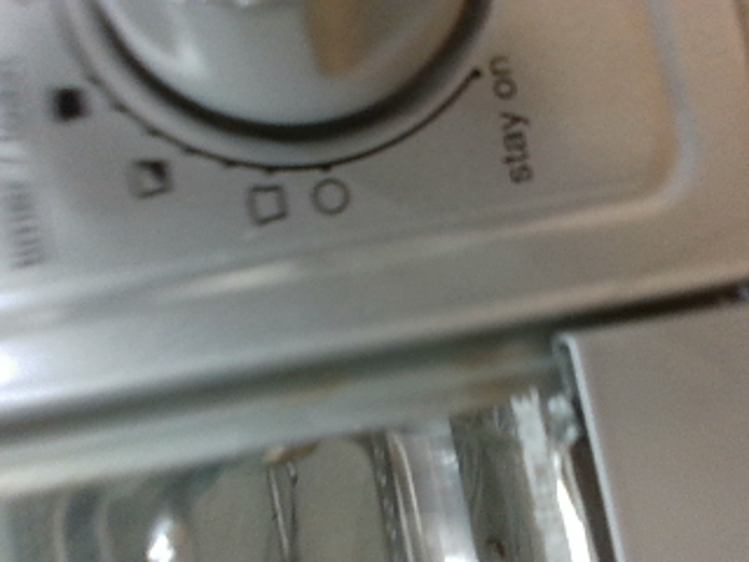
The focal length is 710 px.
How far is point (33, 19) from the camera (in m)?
0.07
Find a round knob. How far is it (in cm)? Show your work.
Pixel: (286, 64)
Endpoints: (134, 63), (429, 63)
Size in the image = 429 - 134 = 295 px
Actual size ≈ 2.7 cm
Distance from the camera = focal length * actual size / size in the image = 710 * 2.7 / 295 = 6.5 cm
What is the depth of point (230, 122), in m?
0.07
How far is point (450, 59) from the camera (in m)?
0.07
